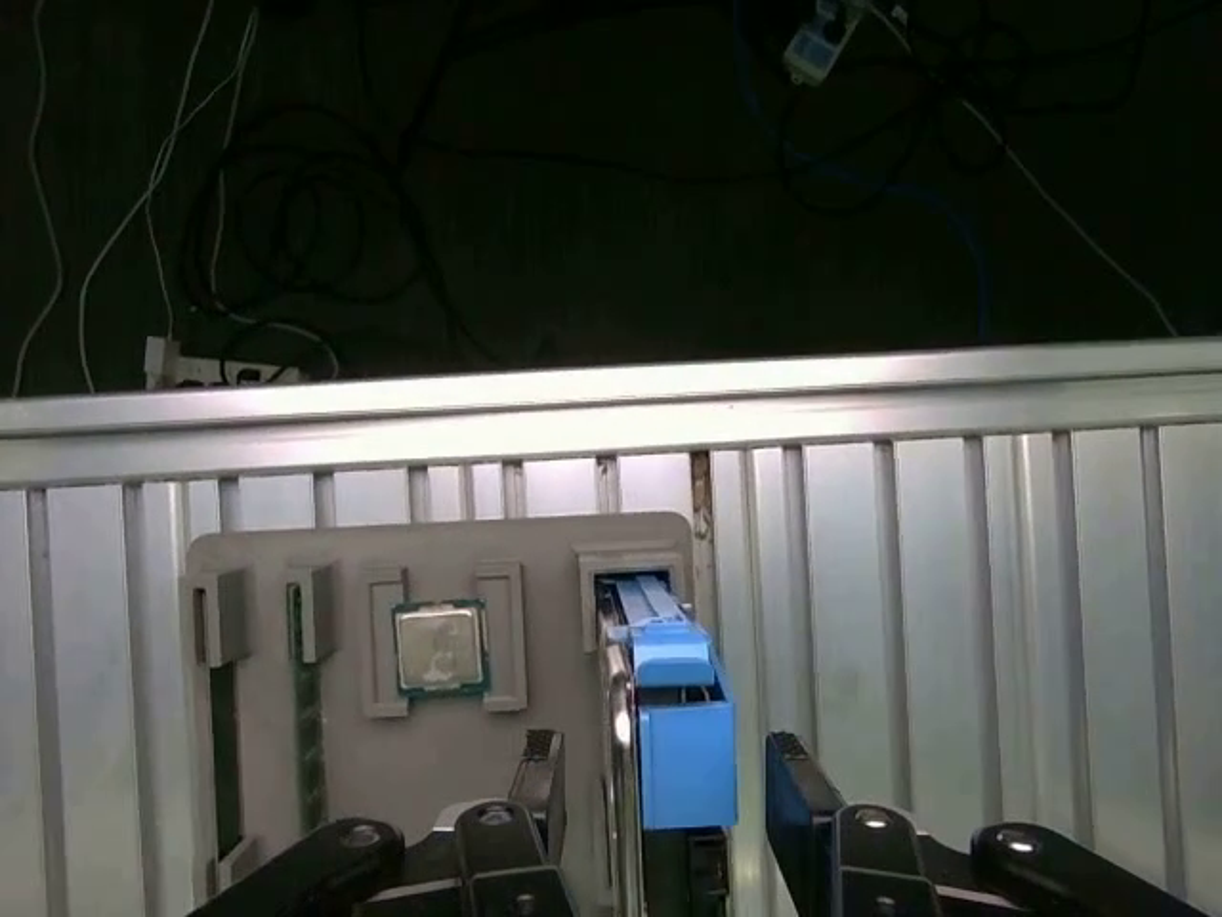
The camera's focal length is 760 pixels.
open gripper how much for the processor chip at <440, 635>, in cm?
3.5 centimetres

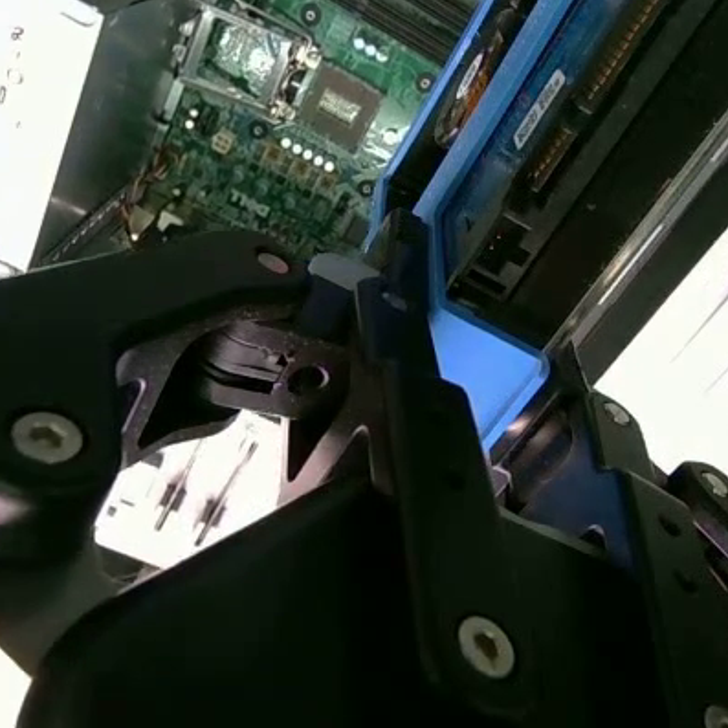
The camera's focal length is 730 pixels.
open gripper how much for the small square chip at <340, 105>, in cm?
4.1 centimetres

